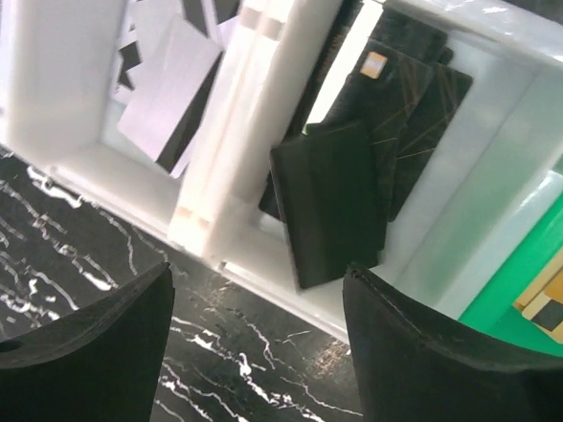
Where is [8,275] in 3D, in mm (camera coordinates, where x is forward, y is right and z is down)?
(368, -253, 59)

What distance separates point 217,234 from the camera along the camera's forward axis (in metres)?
0.205

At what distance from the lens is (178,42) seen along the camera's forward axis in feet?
0.793

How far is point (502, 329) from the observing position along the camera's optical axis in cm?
24.2

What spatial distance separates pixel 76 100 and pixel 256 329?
0.645 ft

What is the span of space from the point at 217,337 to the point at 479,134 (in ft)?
0.750

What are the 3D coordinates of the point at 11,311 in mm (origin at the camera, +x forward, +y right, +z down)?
(385, -262, 97)

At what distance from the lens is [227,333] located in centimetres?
31.5

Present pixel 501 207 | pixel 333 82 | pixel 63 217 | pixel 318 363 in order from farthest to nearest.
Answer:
pixel 63 217 → pixel 318 363 → pixel 333 82 → pixel 501 207

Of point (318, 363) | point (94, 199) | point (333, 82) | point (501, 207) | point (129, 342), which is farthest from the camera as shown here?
point (318, 363)

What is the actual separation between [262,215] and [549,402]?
0.223 meters

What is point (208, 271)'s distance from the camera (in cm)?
30.0

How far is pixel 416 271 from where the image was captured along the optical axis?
0.230 m

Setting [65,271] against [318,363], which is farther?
[65,271]

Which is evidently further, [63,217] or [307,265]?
[63,217]

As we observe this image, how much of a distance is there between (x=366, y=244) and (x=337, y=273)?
0.023 metres

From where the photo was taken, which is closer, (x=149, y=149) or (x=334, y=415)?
(x=149, y=149)

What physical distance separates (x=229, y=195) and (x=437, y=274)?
10.2 cm

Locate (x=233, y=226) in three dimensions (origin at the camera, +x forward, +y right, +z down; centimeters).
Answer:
(22.9, -2.7, 0.9)

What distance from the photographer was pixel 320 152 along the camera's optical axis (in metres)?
0.218

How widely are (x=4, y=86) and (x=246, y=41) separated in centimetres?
12.9

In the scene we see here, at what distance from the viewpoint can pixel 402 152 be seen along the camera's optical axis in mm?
224

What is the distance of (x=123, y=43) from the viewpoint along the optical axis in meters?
0.251
